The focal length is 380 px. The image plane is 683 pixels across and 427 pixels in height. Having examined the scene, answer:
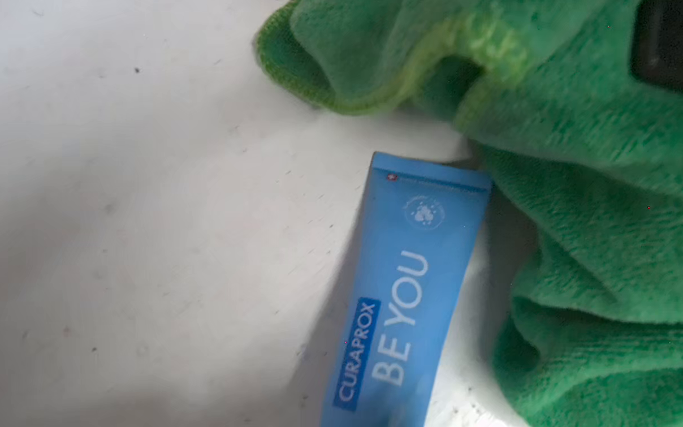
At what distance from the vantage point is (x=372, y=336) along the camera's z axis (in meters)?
0.123

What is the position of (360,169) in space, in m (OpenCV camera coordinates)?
(0.007, -0.015, 0.145)

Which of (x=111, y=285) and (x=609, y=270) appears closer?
(x=609, y=270)

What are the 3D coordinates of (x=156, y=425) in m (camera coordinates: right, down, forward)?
(-0.059, 0.064, 0.118)

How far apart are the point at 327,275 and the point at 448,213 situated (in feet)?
0.156

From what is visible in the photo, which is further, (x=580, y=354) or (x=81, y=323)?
(x=81, y=323)

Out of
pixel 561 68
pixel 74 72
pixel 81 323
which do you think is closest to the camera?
pixel 561 68

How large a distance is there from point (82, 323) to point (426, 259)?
0.116 meters

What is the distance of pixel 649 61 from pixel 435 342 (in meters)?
0.090

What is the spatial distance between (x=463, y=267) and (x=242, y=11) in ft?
0.416

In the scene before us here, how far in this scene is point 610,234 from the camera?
8.6 centimetres

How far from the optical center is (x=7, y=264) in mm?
128

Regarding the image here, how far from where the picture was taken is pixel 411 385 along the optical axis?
0.394 feet

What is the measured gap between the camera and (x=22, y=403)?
116 mm

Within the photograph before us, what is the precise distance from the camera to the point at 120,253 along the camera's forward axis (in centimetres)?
13.1

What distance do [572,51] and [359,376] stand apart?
0.323 feet

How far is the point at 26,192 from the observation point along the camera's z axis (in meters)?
0.135

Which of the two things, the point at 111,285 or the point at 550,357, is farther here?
the point at 111,285

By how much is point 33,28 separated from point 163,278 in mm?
104

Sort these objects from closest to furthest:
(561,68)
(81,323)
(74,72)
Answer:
(561,68)
(81,323)
(74,72)

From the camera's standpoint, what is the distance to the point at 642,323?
0.292ft

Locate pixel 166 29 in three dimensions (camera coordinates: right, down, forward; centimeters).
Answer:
(-6.7, -6.6, 15.6)

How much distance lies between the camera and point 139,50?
153 mm
